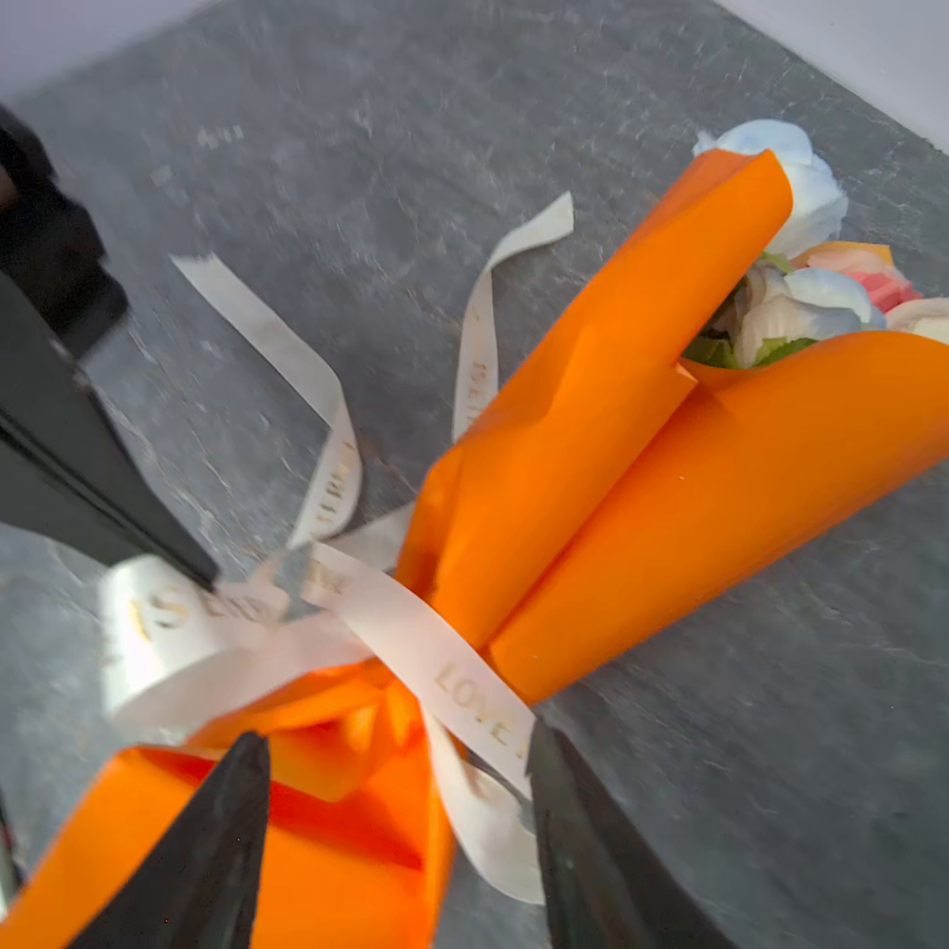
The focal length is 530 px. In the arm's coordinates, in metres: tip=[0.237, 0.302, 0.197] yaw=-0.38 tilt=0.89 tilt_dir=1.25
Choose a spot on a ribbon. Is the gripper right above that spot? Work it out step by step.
Ribbon: at (418, 649)
Going straight down, the gripper lands at: (415, 734)
Error right in the picture ~ 0.002 m
Error up in the picture ~ 0.028 m
Picture right, in the arm's axes = (cos(yaw), sin(yaw)) = (cos(-0.38), sin(-0.38)) = (0.929, -0.371)
Picture up, in the arm's axes = (-sin(yaw), cos(yaw)) = (0.371, 0.929)
Move = error right * picture right + error up * picture up = 0.002 * (0.929, -0.371) + 0.028 * (0.371, 0.929) = (0.012, 0.025) m
Goal = tip + move = (0.237, 0.302) + (0.012, 0.025) = (0.249, 0.327) m
Length of the move = sqrt(0.012**2 + 0.025**2) = 0.028 m
Lined up (within 0.02 m)? 0.028 >= 0.02, so no
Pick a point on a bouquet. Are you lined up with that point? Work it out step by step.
Bouquet: at (807, 305)
Going straight down, the gripper lands at: (415, 734)
Error right in the picture ~ 0.184 m
Error up in the picture ~ 0.167 m
Picture right, in the arm's axes = (cos(yaw), sin(yaw)) = (cos(-0.38), sin(-0.38)) = (0.929, -0.371)
Picture up, in the arm's axes = (-sin(yaw), cos(yaw)) = (0.371, 0.929)
Move = error right * picture right + error up * picture up = 0.184 * (0.929, -0.371) + 0.167 * (0.371, 0.929) = (0.233, 0.087) m
Goal = tip + move = (0.237, 0.302) + (0.233, 0.087) = (0.470, 0.389) m
Length of the move = sqrt(0.233**2 + 0.087**2) = 0.249 m
Lined up (within 0.02 m)? 0.249 >= 0.02, so no
